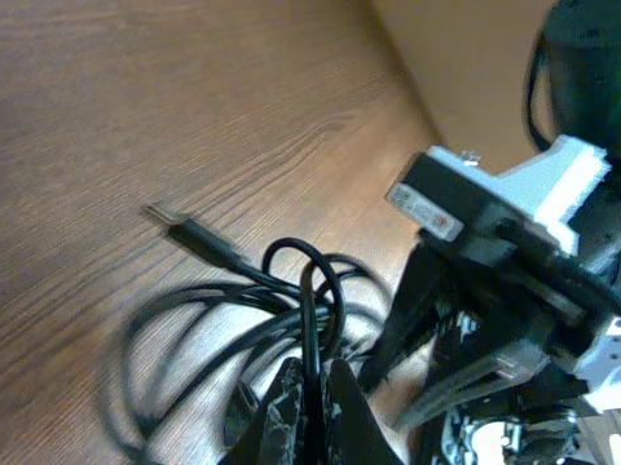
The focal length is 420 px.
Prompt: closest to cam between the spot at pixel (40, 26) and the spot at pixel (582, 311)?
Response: The spot at pixel (582, 311) is in front.

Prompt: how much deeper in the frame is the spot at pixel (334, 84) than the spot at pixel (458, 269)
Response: My estimate is 15.0 in.

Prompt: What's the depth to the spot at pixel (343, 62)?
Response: The camera is 24.7 in from the spot at pixel (343, 62).

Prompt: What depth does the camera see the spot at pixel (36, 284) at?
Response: About 8.9 in from the camera.

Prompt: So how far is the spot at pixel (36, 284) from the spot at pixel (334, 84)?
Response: Best guess: 18.1 in.

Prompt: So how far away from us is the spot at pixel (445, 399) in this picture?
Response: It's about 7.9 in away.

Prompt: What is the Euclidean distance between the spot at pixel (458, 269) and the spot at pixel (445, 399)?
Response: Close to 2.5 in.

